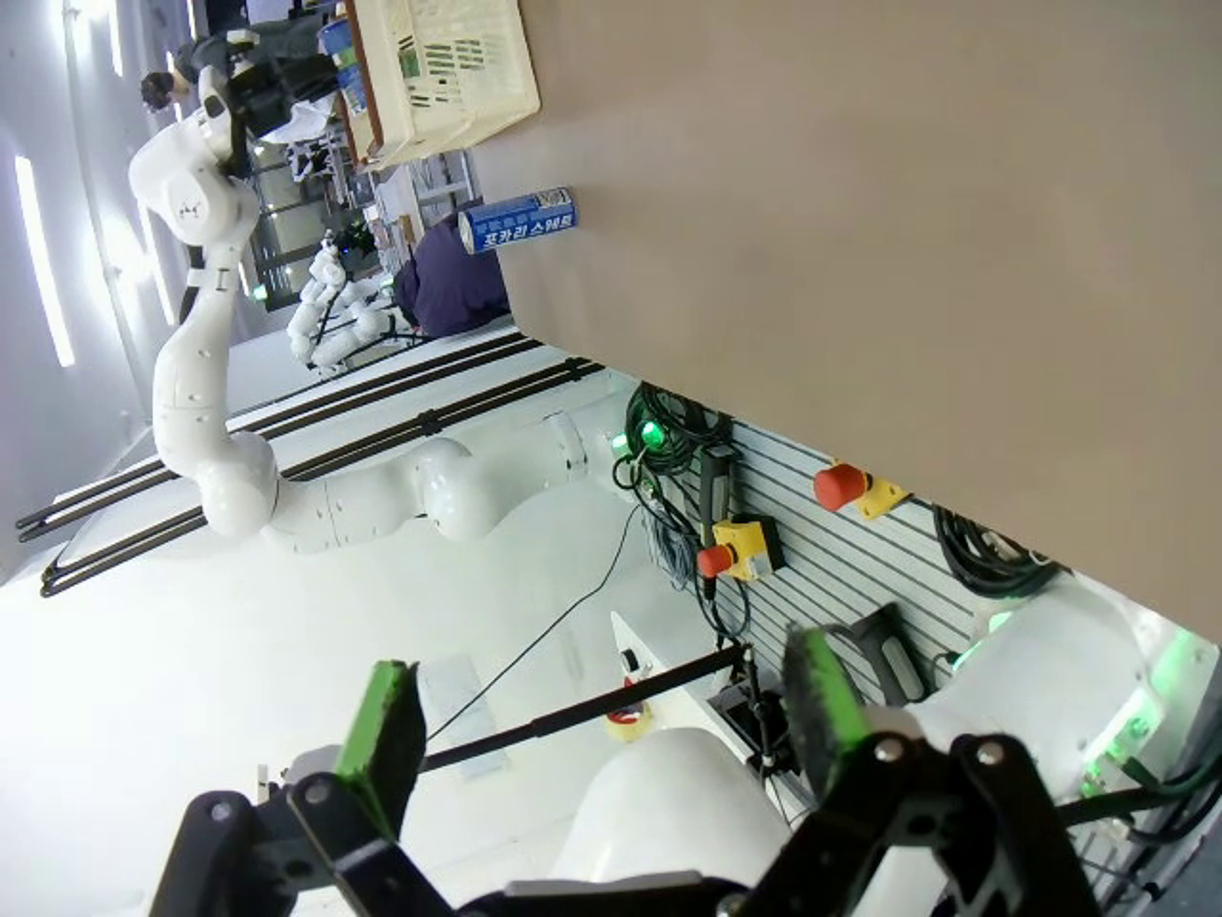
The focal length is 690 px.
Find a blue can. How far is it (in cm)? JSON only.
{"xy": [516, 222], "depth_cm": 76.6}
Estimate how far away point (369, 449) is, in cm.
165.3
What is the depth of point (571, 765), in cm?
178.8
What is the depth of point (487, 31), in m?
0.696
